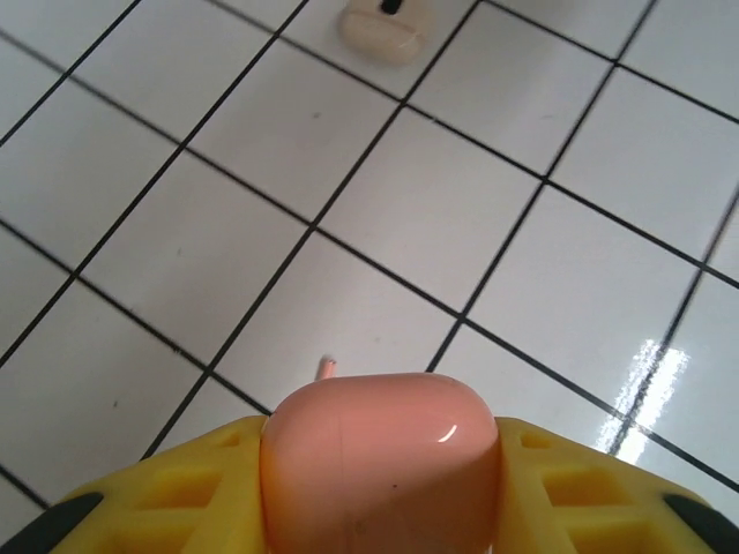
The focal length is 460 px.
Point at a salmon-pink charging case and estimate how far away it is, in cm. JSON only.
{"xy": [378, 462], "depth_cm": 7.5}
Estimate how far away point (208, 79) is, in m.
0.30
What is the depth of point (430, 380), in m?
0.08
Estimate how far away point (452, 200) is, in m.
0.27
